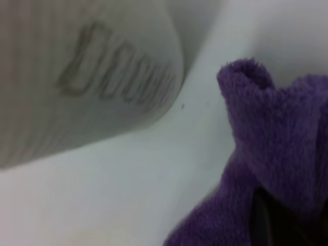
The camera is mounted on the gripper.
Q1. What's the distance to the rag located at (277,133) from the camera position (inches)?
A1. ~3.9 in

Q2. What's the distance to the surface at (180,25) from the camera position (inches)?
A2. ~5.8 in

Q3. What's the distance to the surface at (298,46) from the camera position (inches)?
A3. ~5.1 in

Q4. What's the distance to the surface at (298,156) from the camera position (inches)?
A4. ~3.9 in

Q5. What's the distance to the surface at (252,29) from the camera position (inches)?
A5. ~5.3 in

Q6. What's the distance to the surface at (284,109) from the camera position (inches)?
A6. ~3.9 in

